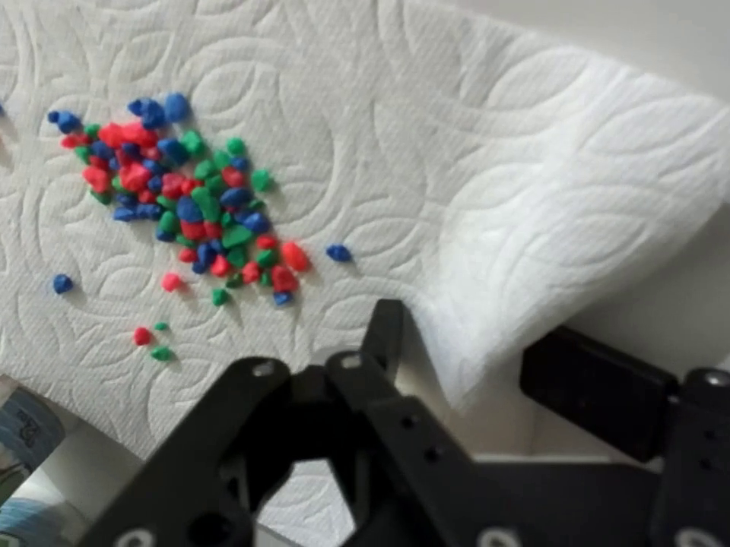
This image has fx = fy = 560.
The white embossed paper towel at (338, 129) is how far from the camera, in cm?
13.9 cm
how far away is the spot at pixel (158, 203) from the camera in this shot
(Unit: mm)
164 mm
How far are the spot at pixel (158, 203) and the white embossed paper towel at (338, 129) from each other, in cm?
6.2 cm
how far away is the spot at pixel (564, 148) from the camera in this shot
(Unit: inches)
4.7 in
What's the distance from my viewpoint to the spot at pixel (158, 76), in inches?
6.0 in
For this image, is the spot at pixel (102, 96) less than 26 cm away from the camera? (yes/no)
yes
